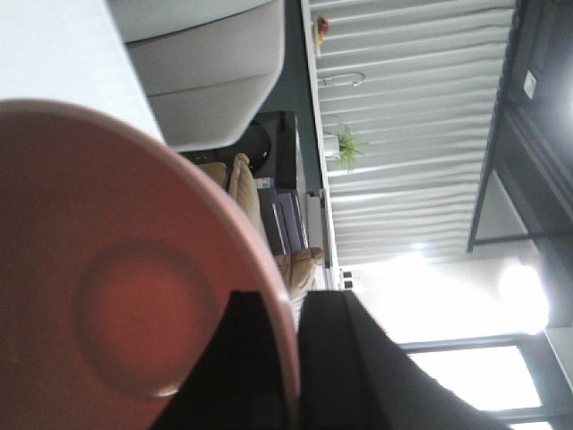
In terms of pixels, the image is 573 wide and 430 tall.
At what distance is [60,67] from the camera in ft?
1.325

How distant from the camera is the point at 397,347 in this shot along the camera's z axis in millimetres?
89

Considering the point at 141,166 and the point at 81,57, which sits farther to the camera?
the point at 81,57

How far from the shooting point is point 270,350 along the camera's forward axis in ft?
0.293

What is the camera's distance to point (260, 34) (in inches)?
38.14

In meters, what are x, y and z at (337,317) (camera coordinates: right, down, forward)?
(0.011, 0.026, 0.103)

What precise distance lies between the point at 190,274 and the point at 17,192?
6.3 cm

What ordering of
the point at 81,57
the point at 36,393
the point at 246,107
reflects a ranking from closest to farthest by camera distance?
the point at 36,393 < the point at 81,57 < the point at 246,107

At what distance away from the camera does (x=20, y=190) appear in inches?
5.69

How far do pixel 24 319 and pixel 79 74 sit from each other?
0.341 m

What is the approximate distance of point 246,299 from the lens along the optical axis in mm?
106

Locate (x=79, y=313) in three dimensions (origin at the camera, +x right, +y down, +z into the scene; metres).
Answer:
(-0.081, 0.041, 0.169)

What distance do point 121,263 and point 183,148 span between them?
83.6 centimetres

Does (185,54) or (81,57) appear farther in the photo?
(185,54)

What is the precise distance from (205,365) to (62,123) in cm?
8.1

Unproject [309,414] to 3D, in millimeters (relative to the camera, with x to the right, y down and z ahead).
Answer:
(3, 36, 77)

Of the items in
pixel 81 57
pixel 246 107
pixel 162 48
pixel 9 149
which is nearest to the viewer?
pixel 9 149

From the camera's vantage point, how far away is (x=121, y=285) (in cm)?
17.0

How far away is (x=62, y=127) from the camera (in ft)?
0.410

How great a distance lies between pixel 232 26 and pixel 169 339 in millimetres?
887

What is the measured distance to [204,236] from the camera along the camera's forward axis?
152mm

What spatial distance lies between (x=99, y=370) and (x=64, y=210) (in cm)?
6.2

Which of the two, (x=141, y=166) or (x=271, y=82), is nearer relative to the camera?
(x=141, y=166)
